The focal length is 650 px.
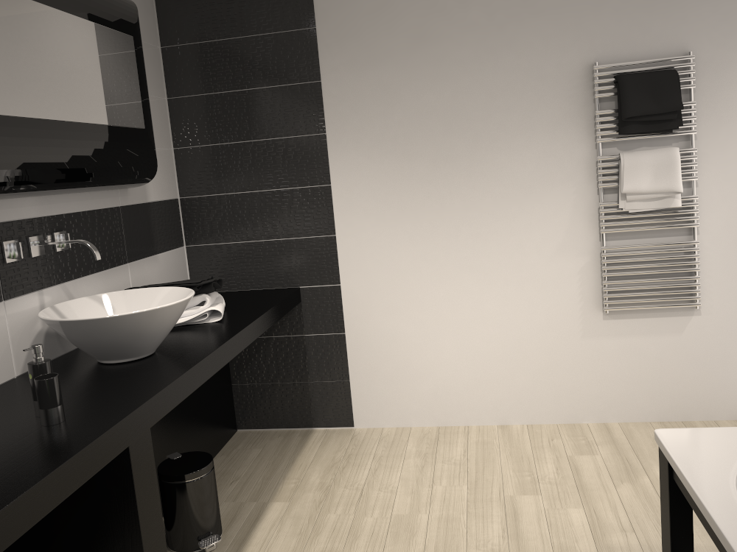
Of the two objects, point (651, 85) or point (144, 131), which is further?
point (651, 85)

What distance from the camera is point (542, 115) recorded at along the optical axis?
3.34 meters

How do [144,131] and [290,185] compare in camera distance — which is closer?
[144,131]

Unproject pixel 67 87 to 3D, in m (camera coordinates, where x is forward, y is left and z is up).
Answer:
(2.31, 1.08, 0.68)

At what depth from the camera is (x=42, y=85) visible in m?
2.17

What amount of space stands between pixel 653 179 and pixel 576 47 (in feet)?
2.51

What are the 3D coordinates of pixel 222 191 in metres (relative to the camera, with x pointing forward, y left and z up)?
(3.67, 0.83, 0.48)

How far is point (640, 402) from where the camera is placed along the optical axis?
3524 mm

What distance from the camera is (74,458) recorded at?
1.62 metres

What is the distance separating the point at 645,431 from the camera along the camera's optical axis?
3423 millimetres

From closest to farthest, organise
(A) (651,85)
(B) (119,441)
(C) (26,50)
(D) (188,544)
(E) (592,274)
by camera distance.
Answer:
(B) (119,441) < (C) (26,50) < (D) (188,544) < (A) (651,85) < (E) (592,274)

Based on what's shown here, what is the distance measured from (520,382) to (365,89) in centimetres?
180

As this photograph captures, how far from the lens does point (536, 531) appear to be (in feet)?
8.60

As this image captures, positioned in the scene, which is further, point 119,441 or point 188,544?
point 188,544

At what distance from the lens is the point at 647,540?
8.20 feet

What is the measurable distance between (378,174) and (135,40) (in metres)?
1.37

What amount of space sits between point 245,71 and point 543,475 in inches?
101

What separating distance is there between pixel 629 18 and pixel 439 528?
256 cm

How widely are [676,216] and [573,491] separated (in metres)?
1.48

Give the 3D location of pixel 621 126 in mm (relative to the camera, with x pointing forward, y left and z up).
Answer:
(3208, -1251, 738)

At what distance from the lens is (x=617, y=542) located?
250 centimetres

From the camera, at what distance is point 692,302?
3.36 metres

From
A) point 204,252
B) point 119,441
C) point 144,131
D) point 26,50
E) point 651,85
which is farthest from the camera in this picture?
point 204,252
